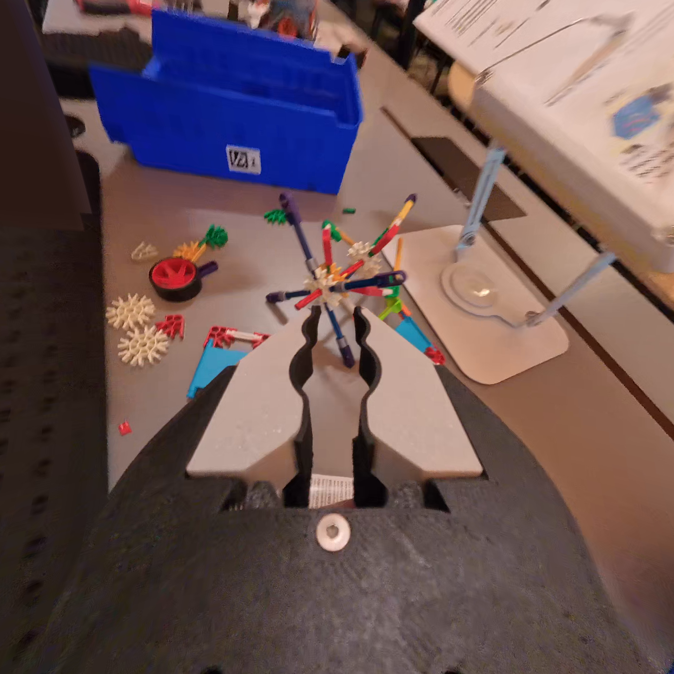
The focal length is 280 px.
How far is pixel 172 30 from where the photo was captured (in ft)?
1.305

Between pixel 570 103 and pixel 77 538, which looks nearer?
pixel 77 538

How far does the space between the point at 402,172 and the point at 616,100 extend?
0.319 metres

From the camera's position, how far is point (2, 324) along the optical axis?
21.9cm

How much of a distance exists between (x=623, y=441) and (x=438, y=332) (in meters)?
0.213

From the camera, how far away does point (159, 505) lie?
0.057 metres

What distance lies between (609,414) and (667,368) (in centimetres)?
14.0

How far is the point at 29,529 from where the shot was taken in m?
0.164

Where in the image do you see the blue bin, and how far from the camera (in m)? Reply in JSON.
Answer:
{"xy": [233, 120], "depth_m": 0.323}

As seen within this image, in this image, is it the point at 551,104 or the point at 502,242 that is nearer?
the point at 551,104

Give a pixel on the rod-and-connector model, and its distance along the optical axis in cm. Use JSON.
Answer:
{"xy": [328, 281], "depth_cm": 23.2}

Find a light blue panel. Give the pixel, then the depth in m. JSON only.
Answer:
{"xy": [211, 364], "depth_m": 0.248}

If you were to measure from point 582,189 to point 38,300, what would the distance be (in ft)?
1.379

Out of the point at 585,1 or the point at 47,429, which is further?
the point at 585,1

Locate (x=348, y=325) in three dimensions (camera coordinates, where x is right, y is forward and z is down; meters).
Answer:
(0.013, 0.303, -0.012)

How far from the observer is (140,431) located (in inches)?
8.54

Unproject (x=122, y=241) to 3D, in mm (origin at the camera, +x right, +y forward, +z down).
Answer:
(-231, 305, -103)

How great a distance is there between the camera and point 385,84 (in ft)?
2.218

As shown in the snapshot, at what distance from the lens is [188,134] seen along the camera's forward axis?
336 mm

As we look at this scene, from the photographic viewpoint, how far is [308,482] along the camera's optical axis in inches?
8.07
